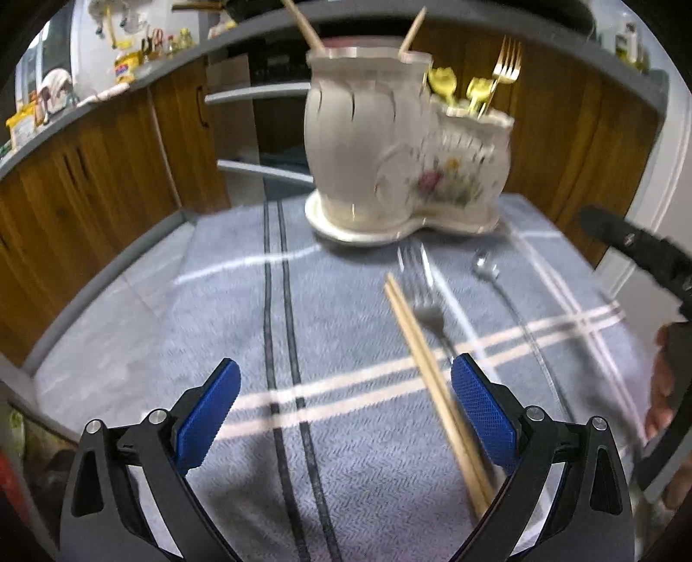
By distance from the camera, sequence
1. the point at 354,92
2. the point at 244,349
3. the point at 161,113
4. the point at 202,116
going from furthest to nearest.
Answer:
1. the point at 161,113
2. the point at 202,116
3. the point at 244,349
4. the point at 354,92

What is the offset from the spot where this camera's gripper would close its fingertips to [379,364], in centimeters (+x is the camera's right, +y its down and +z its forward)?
(2.0, 1.2, 2.1)

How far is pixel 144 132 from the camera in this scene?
74.0 cm

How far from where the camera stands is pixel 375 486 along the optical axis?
103 mm

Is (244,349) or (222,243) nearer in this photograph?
(244,349)

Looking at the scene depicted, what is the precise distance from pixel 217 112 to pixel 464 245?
766mm

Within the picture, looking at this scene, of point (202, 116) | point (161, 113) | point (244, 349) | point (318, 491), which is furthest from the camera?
point (161, 113)

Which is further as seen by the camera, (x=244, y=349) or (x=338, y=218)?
(x=338, y=218)

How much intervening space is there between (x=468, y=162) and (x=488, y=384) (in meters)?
0.15

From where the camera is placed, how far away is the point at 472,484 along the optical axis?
97 mm

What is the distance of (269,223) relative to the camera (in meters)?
0.24

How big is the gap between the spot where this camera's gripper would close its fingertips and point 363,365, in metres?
0.03

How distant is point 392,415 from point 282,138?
2.077ft

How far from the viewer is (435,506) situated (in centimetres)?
9.2

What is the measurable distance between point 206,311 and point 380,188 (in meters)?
0.15

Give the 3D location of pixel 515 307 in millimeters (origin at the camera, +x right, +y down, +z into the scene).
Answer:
(133, 17, 180)

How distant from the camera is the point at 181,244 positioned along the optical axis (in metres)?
1.06

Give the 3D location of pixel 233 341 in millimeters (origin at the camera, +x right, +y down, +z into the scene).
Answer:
(-72, 36, 158)

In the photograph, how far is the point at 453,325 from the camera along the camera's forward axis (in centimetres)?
17.0

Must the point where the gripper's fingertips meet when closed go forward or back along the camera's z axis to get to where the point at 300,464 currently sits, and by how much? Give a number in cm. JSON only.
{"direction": "back", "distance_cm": 2.0}

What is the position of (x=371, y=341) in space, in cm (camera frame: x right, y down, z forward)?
(1.5, 3.5, 16.2)

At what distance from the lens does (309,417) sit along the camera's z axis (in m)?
0.13

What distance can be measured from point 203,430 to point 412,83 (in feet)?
0.66

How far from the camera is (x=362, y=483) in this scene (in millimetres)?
104

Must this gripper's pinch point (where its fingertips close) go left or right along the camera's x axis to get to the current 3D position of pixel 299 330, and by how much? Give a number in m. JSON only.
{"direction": "left", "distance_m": 0.029}

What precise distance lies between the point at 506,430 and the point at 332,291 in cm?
14.6

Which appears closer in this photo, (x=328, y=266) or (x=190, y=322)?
(x=190, y=322)
